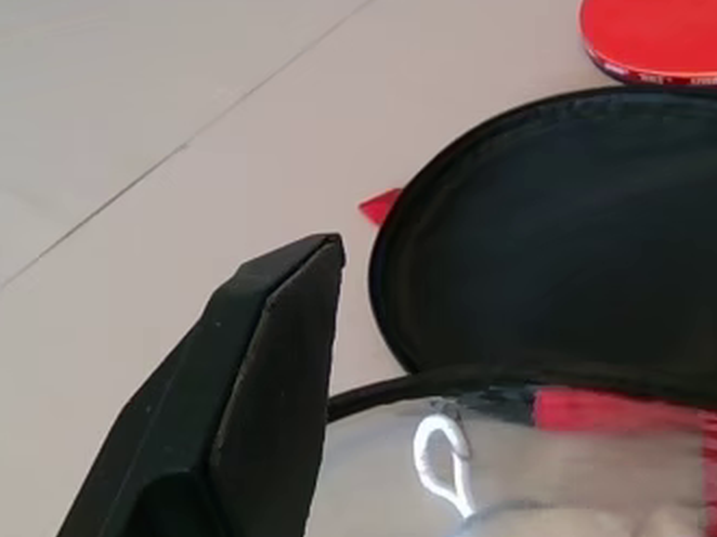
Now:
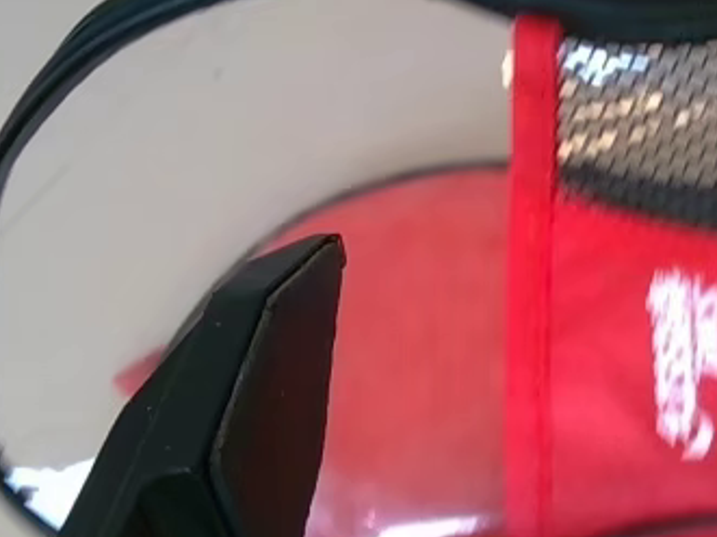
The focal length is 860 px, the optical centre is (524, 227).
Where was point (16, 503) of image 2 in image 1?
hidden
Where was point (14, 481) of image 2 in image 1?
hidden
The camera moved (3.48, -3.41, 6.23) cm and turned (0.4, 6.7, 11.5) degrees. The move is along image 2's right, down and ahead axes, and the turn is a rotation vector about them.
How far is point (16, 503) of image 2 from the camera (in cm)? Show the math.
Match in image 1: hidden, so can't triangulate
Estimated depth ≈ 26.7 cm
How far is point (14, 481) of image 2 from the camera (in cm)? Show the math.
Match in image 1: hidden, so can't triangulate
Estimated depth ≈ 27.4 cm
